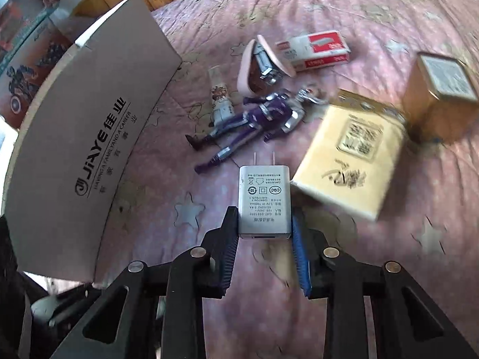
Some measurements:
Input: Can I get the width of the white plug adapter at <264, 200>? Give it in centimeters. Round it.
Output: It's about 3 cm across.
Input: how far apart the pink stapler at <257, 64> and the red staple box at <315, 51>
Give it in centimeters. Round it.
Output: ~5 cm
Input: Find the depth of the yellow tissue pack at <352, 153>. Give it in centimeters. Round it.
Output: 11 cm or so.
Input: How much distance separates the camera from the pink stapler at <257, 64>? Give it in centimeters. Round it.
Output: I'd estimate 17 cm.
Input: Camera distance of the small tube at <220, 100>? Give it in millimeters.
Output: 176 mm, roughly.
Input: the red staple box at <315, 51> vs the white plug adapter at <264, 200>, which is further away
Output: The red staple box is more distant.
